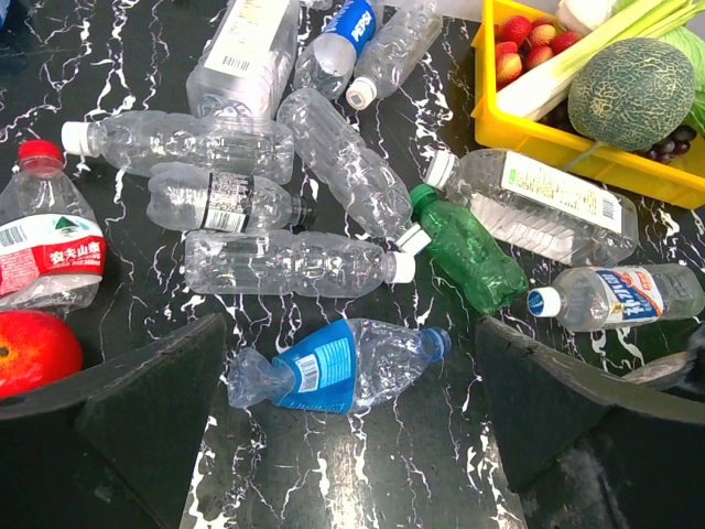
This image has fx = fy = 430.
Measure the width of the cap located at column 360, row 94 from the image. In centimetres, please. Answer in JSON.
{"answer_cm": 3.6}
The green bottle located at column 490, row 278 less wide than 10 centimeters? Answer in JSON.
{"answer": true}
Let me know the depth of the cap located at column 360, row 94. In centimetres, please. Answer in JSON.
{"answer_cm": 49.9}
For this image, determine the depth of the blue-labelled bottle located at column 356, row 363. In centimetres, please. Answer in JSON.
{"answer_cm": 36.0}
Which would the camera see as farther away: the green bottle located at column 490, row 278 or the yellow tray located at column 676, row 184? Answer in JSON.
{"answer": "yellow tray"}
